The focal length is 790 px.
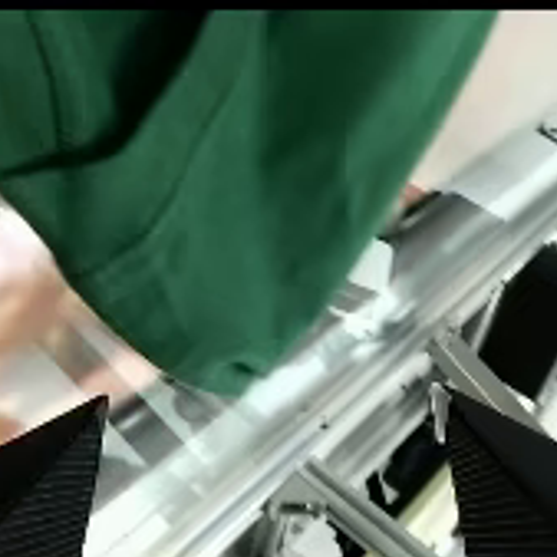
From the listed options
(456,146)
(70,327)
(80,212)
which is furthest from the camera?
(456,146)

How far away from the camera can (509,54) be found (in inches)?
20.69

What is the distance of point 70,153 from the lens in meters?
0.180

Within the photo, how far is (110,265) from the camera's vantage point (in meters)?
0.191

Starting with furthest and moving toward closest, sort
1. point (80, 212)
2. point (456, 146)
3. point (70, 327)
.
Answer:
1. point (456, 146)
2. point (70, 327)
3. point (80, 212)

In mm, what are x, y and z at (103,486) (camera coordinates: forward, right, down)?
(373, -83, 99)

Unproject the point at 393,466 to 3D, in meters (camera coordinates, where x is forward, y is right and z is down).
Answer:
(0.798, 0.117, 0.190)

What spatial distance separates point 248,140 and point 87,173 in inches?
2.26

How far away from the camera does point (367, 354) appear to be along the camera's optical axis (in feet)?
1.949

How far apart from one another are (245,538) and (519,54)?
373 mm

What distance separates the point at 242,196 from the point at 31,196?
6.6 cm

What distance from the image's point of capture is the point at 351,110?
22.8cm

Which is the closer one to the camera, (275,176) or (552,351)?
(275,176)

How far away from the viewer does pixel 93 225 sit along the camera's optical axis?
0.185 meters

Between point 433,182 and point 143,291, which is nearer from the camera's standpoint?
point 143,291

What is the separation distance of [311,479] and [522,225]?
369 millimetres

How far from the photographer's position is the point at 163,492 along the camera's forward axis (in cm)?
42.6

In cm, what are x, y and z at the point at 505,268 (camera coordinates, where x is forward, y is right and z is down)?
(71.8, 20.5, -0.9)

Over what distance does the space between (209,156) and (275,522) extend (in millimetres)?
353

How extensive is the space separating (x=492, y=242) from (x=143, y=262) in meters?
0.560

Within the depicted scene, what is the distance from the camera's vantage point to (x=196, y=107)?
0.198 meters

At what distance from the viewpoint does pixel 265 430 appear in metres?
0.500

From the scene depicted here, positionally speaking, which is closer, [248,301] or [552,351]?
[248,301]
